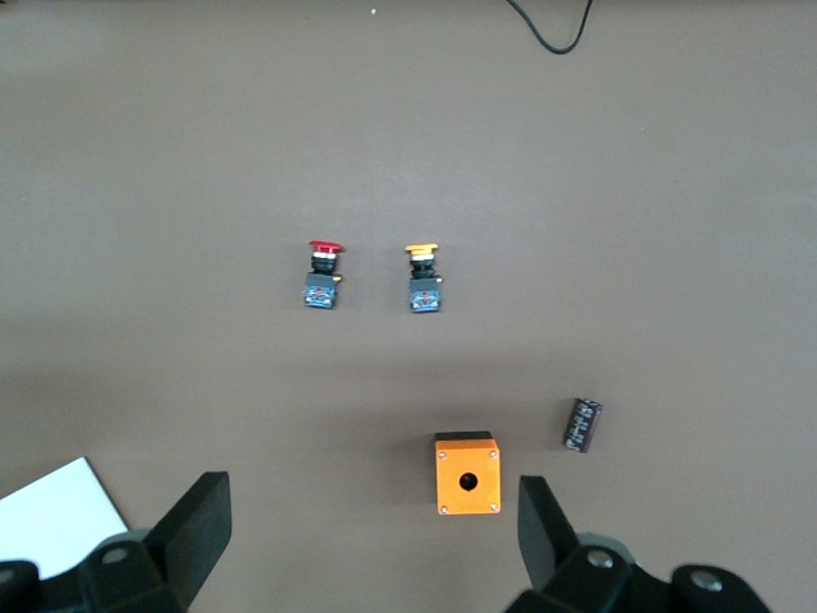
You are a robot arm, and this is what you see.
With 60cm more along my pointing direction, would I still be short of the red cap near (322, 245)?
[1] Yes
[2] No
2
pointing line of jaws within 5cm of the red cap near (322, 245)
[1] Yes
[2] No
2
